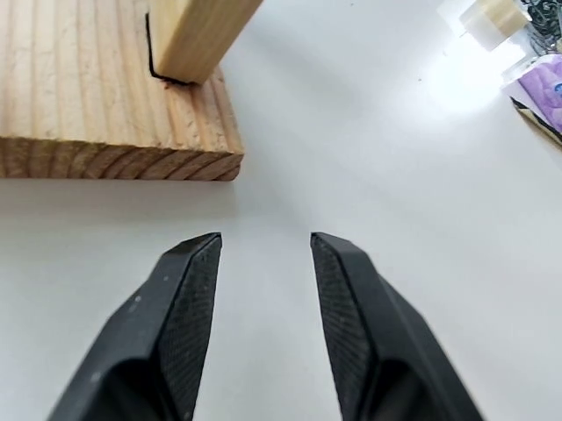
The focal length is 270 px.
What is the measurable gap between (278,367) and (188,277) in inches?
2.48

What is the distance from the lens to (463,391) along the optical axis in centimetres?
5.5

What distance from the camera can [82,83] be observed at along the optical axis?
0.092 m

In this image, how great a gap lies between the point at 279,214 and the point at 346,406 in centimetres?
8.7

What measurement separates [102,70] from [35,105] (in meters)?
0.027

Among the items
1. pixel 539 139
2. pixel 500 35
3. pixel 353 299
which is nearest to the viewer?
pixel 353 299

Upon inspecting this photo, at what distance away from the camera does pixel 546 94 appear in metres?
0.423

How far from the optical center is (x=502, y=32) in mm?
446

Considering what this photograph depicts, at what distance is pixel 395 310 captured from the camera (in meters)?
0.059

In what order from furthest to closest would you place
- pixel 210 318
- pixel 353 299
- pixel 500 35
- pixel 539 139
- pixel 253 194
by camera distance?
pixel 500 35
pixel 539 139
pixel 253 194
pixel 210 318
pixel 353 299

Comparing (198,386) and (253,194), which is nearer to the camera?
(198,386)

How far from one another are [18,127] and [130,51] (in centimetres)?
5.1

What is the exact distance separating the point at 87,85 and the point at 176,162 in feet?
0.125

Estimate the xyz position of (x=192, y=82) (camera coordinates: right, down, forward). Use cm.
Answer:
(-3.6, -6.1, 11.5)

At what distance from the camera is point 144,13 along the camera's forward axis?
0.115 meters

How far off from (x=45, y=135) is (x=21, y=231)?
3.2 centimetres

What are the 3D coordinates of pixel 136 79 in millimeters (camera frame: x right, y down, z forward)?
(-53, -56, 102)

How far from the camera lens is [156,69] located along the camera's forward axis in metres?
0.105

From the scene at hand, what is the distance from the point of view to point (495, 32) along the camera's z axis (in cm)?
43.0

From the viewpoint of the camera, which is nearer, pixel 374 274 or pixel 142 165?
pixel 374 274

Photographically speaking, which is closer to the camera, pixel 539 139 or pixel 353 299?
pixel 353 299

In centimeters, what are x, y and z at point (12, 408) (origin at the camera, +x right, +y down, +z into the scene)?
(-7.3, 5.1, 7.1)

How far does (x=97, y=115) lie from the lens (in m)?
0.091
